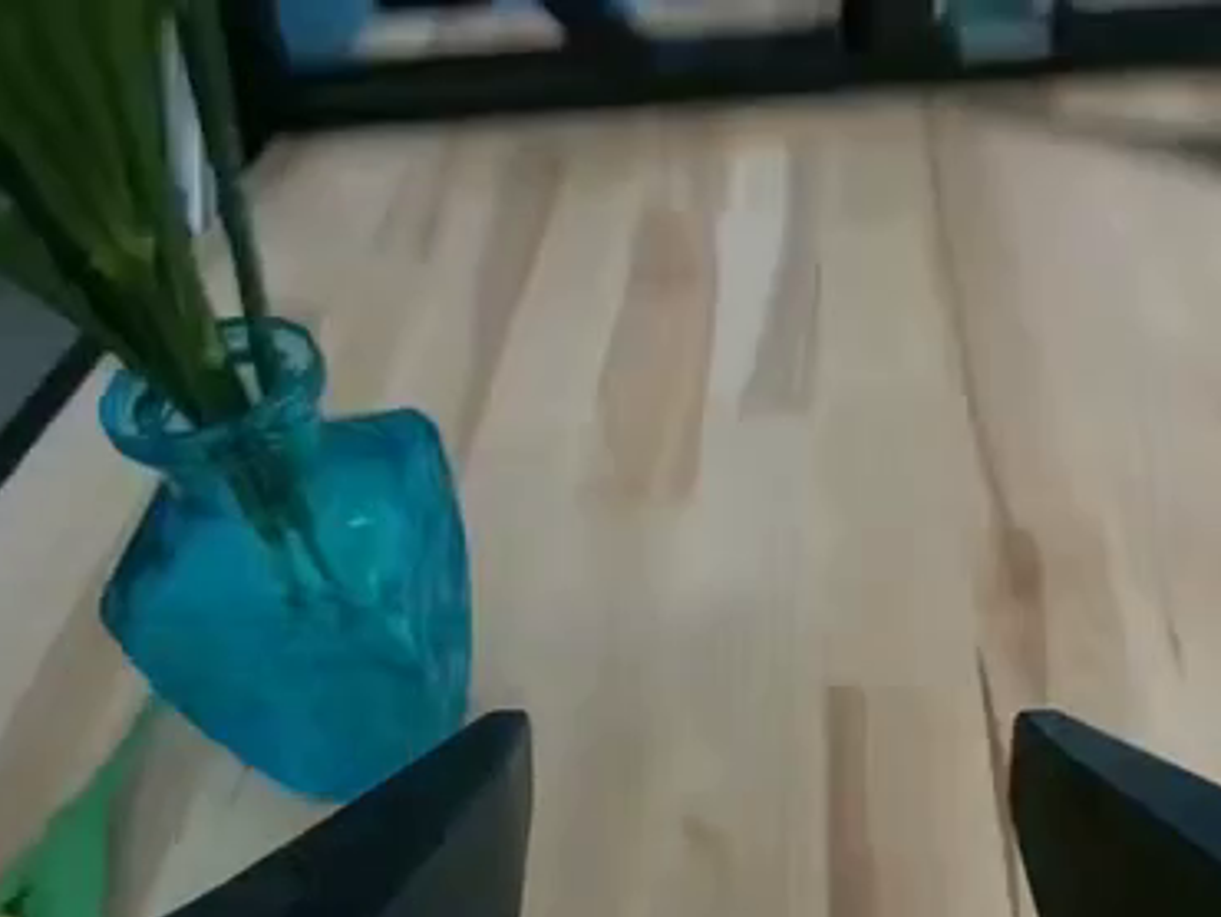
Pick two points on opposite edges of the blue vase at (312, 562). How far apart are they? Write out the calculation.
Real span ≈ 7.9 cm
Endpoints: (120, 562), (466, 562)
Span in pixels = 466 − 120 = 346 px
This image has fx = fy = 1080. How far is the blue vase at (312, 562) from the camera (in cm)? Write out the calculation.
Distance from the camera = focal length × real span ÷ span in pixels = 1080 × 7.9 ÷ 346 = 24.7 cm
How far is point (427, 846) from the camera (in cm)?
7.5
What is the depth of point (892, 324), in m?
0.432
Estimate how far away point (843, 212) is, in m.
0.501
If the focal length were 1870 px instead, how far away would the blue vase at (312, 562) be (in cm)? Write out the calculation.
Distance from the camera = focal length × real span ÷ span in pixels = 1870 × 7.9 ÷ 346 = 42.7 cm
